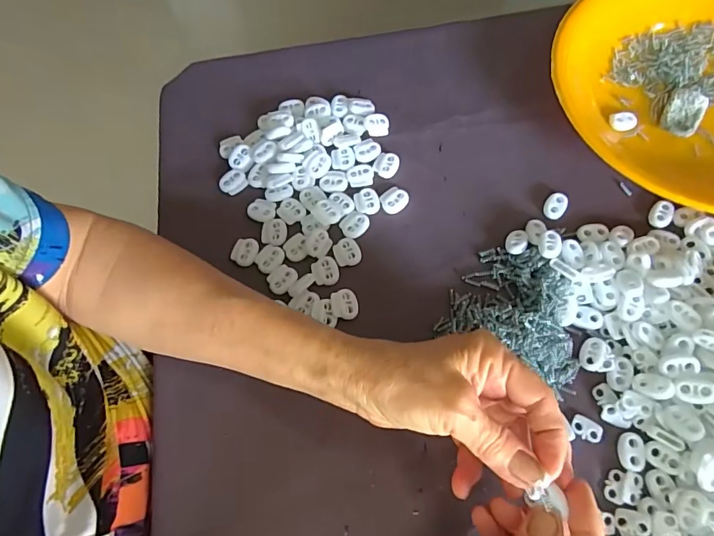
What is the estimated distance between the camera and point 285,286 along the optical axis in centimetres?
32.5

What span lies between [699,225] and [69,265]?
424 mm

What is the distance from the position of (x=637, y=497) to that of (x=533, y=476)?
0.101m

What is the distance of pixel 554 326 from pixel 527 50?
260 mm

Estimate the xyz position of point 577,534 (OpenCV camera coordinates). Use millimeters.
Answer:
(105, 126, 208)

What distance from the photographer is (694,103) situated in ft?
1.144

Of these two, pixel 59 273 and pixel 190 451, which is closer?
pixel 59 273

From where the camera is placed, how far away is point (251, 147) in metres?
0.370

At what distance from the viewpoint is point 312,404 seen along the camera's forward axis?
0.299m

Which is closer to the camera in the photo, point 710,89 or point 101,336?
point 101,336

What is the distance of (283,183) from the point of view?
357mm

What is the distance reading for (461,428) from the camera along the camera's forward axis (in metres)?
0.217

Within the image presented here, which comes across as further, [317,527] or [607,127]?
[607,127]

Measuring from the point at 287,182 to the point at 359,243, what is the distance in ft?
0.253

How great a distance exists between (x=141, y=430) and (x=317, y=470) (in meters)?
0.123

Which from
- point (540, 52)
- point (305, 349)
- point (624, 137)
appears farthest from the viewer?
point (540, 52)

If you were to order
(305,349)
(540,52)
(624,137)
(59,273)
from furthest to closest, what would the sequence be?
(540,52) → (624,137) → (59,273) → (305,349)

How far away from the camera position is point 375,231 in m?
0.344

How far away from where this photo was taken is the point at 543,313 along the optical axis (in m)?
0.293

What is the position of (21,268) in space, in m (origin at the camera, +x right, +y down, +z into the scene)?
(-0.181, 0.000, 0.249)

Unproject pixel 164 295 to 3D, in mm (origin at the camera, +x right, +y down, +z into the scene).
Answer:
(-117, 16, 277)

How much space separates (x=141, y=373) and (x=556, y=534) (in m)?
0.282

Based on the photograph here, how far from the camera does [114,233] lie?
0.298m
